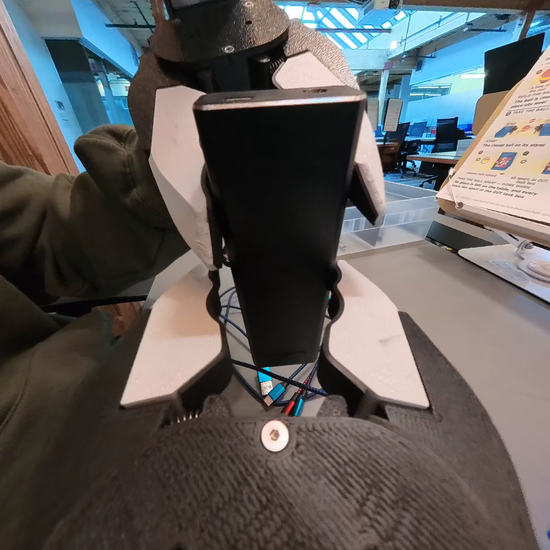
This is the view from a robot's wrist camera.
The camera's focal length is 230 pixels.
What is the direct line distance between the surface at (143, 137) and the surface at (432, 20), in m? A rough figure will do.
My estimate is 7.89 m.

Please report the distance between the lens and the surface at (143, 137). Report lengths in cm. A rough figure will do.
The depth is 10 cm.

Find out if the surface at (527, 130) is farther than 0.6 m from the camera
no

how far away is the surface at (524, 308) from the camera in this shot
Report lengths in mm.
317 mm from the camera.

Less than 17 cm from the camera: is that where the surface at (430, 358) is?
yes

